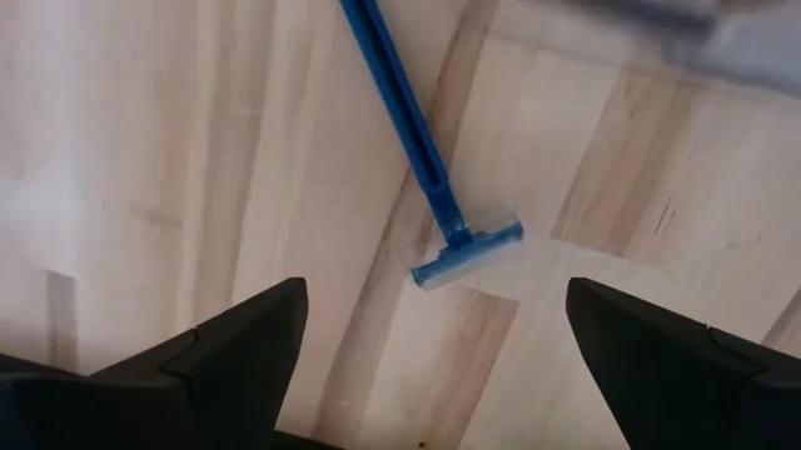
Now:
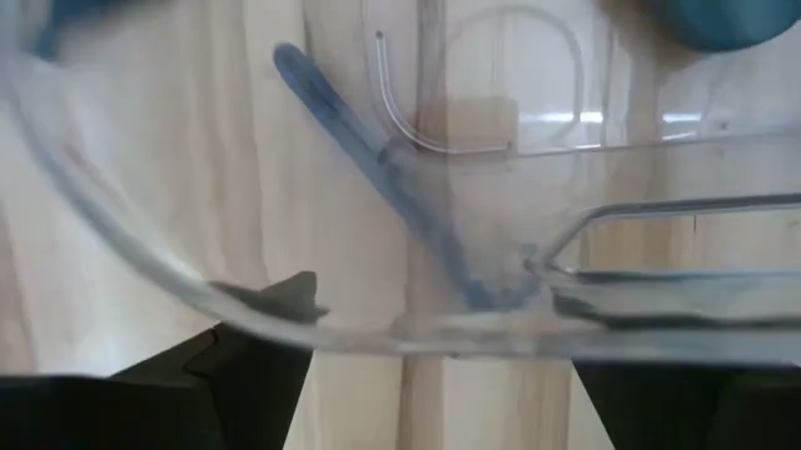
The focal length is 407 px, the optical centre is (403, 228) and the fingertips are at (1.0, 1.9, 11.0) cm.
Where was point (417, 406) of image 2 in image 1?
[367, 321]
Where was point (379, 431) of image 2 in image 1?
[329, 326]
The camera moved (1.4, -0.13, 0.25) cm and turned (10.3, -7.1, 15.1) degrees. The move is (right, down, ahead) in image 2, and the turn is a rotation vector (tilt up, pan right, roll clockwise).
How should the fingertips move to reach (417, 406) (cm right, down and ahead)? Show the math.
In image 1: (367, 321)
Lens distortion: small
Without the rotation = (367, 321) rotated by (-10.3, 7.1, -15.1) degrees = (453, 401)
Parallax in x = 453 − 417 = 36 px
Pixels from centre = 453 − 403 = 50 px
Depth = (focal length × move right − pixels from centre × move ahead) ÷ parallax = (407 × 1.4 − 50 × 0.25) ÷ 36 = (569.8 − 12.5) ÷ 36 = 557.3 ÷ 36 = 15.5 cm
Right of the camera = (x − centre x) × depth ÷ focal length = (417 − 403) × 15.5 ÷ 407 = 0.5 cm
Down from the camera = (y − centre y) × depth ÷ focal length = (406 − 228) × 15.5 ÷ 407 = 6.8 cm
From the fingertips = (right, down, depth) − fingertips = (0.5, 6.8, 15.5) − (1.0, 1.9, 11.0) = (-0.5, 4.9, 4.5) cm
If I closed now, would that point be between the fingertips? no
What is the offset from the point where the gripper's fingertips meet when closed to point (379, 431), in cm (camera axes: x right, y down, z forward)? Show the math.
In image 1: (329, 326)
Lens distortion: small
Without the rotation = (329, 326) rotated by (-10.3, 7.1, -15.1) degrees = (416, 416)
Parallax in x = 416 − 379 = 37 px
Pixels from centre = 416 − 403 = 13 px
Depth = (focal length × move right − pixels from centre × move ahead) ÷ parallax = (407 × 1.4 − 13 × 0.25) ÷ 37 = (569.8 − 3.25) ÷ 37 = 566.55 ÷ 37 = 15.3 cm
Right of the camera = (x − centre x) × depth ÷ focal length = (379 − 403) × 15.3 ÷ 407 = -0.9 cm
Down from the camera = (y − centre y) × depth ÷ focal length = (431 − 228) × 15.3 ÷ 407 = 7.6 cm
From the fingertips = (right, down, depth) − fingertips = (-0.9, 7.6, 15.3) − (1.0, 1.9, 11.0) = (-1.9, 5.7, 4.3) cm
If I closed now, would that point be between the fingertips? no
